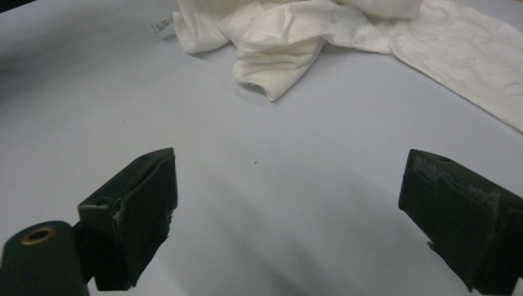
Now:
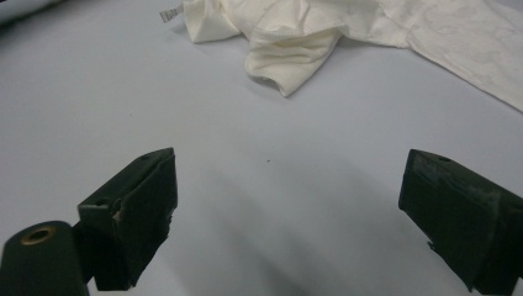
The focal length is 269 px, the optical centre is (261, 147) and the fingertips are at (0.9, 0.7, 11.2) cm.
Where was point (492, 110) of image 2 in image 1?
[467, 112]
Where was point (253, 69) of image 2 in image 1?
[241, 76]
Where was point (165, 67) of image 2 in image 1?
[157, 75]
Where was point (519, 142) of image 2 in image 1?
[491, 142]
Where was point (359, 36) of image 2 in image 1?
[343, 42]
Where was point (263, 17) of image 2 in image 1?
[249, 27]
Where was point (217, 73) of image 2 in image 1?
[207, 80]
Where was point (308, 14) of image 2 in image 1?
[293, 23]
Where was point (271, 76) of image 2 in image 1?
[259, 82]
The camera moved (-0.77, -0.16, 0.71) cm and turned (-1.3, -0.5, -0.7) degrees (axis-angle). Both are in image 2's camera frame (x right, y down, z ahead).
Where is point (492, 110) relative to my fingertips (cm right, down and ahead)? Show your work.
Same point in image 1: (467, 112)
Lens distortion: small
Corrected for the turn = (467, 112) rotated by (1.3, 0.5, 0.7) degrees = (472, 108)
Shift in x = 472 - 492 = -20 px
Pixels from centre = 472 - 261 = 211 px
Depth = (focal length · move right - pixels from centre · move ahead) / shift = (269 · (-0.77) - 211 · 0.71) / (-20) = (-207.13 - 149.81) / (-20) = -356.94 / (-20) = 17.8 cm
Right of the camera ≈ 15.5 cm
Down from the camera ≈ -2.5 cm
From the fingertips = (right, down, depth) - fingertips = (15.5, -2.5, 17.8) - (0.9, 0.7, 11.2) = (14.6, -3.2, 6.6) cm
Is that point where the fingertips would close? no
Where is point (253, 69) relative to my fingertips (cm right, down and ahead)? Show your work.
Same point in image 1: (241, 76)
Lens distortion: small
Corrected for the turn = (241, 76) rotated by (1.3, 0.5, 0.7) degrees = (244, 69)
Shift in x = 244 - 253 = -9 px, too small to triangulate
Depth by eye ≈ 21.2 cm
Right of the camera = (x - centre x) · depth / focal length = (253 - 261) · 21.2 / 269 = -0.6 cm
Down from the camera = (y - centre y) · depth / focal length = (69 - 147) · 21.2 / 269 = -6.1 cm
From the fingertips = (right, down, depth) - fingertips = (-0.6, -6.1, 21.2) - (0.9, 0.7, 11.2) = (-1.5, -6.8, 10.0) cm
Is that point where the fingertips would close? no
